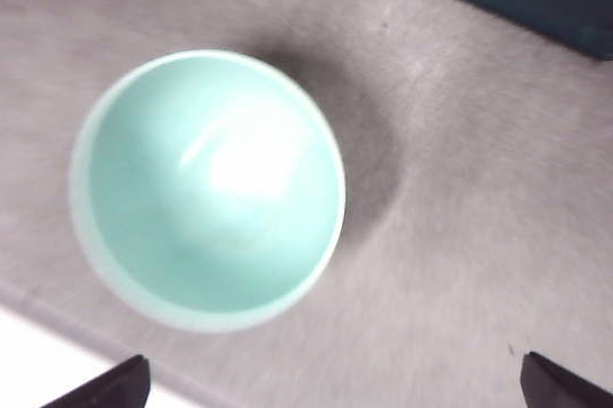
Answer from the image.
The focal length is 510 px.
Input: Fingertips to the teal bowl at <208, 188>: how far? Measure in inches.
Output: 7.1
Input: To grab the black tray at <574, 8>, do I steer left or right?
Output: right
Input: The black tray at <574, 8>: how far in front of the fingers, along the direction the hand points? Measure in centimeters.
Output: 15.9
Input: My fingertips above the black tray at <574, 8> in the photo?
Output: no
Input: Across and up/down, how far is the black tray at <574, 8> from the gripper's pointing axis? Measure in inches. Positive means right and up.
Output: (4.4, 3.6)
